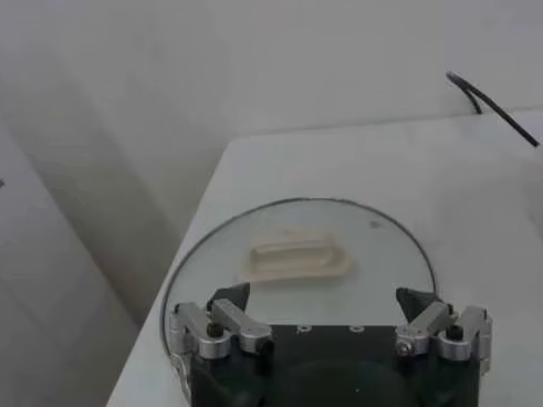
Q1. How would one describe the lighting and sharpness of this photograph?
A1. The lighting is rather dim and the image is somewhat soft and blurry.

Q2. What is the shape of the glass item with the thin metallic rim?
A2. Round

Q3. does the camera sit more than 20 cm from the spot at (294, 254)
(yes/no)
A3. Yes

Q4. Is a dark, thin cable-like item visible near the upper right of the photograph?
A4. Yes, a dark, thin cable-like item is visible near the upper right.

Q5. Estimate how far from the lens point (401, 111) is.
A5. Seen from the camera, point (401, 111) lies at a depth of 62.4 cm.

